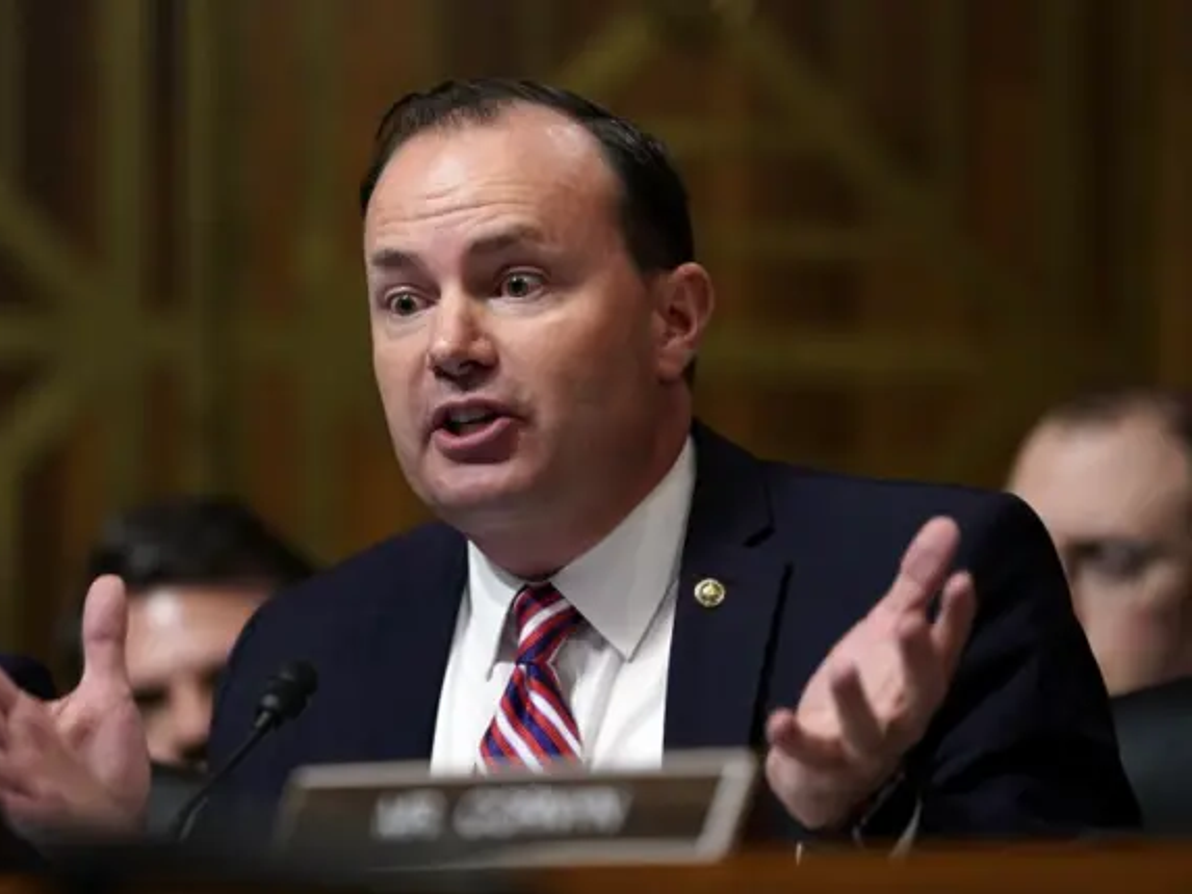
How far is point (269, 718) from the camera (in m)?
4.727
